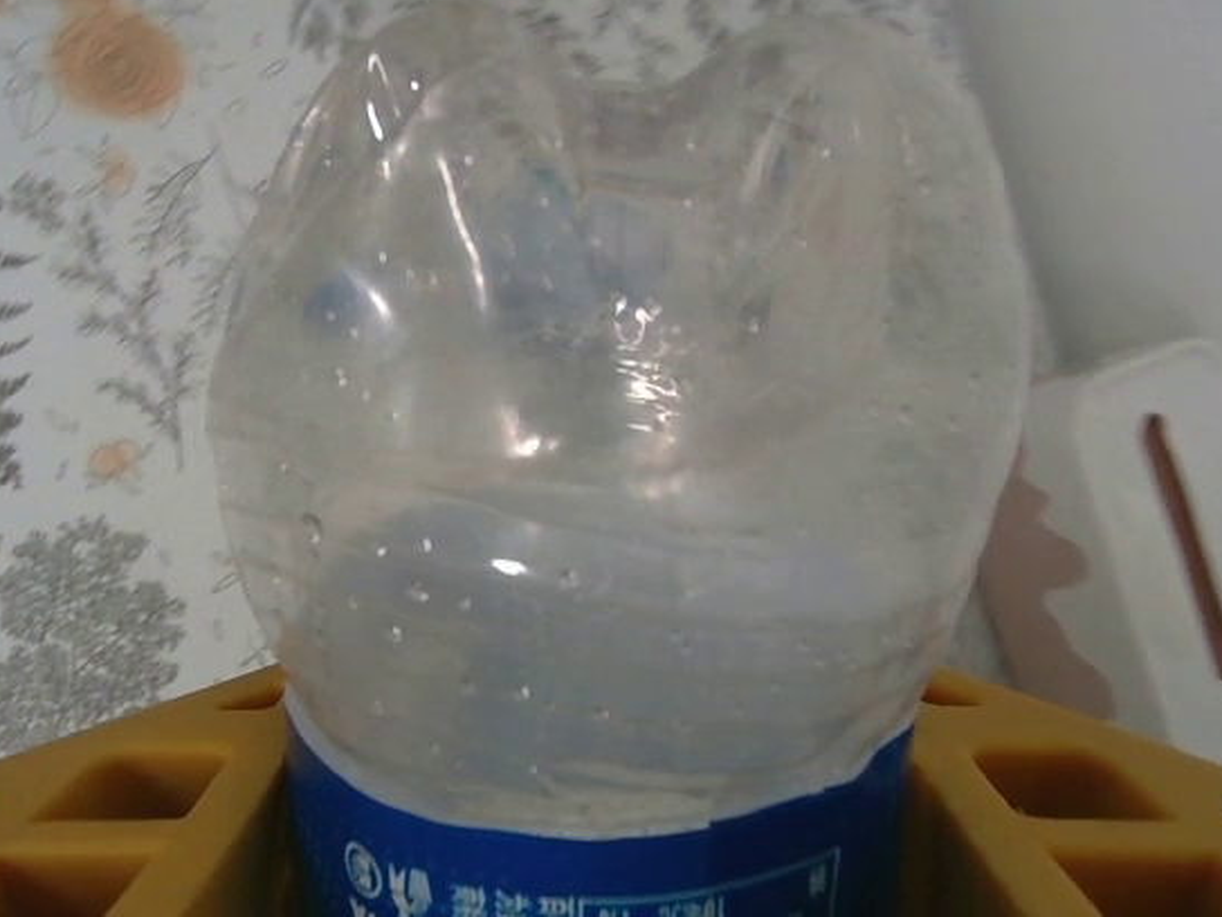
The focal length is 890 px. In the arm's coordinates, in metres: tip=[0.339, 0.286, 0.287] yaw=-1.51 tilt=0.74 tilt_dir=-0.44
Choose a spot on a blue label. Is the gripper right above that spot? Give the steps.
Blue label: pixel (818, 855)
Where the gripper would land: (598, 698)
Gap right in the image ≈ -0.001 m
Gap up in the image ≈ -0.004 m
Image right, in the arm's axes = (cos(yaw), sin(yaw)) = (cos(-1.51), sin(-1.51)) = (0.061, -0.998)
Image up, in the arm's axes = (-sin(yaw), cos(yaw)) = (0.998, 0.061)
Move = gap right * image right + gap up * image up = -0.001 * (0.061, -0.998) + (-0.004) * (0.998, 0.061) = (-0.004, 0.001) m
Goal = tip + move = (0.339, 0.286) + (-0.004, 0.001) = (0.335, 0.287) m
Distance to move = sqrt((-0.004)^2 + 0.001^2) = 0.004 m
Lined up (within 0.02 m)? 0.004 < 0.02, so yes
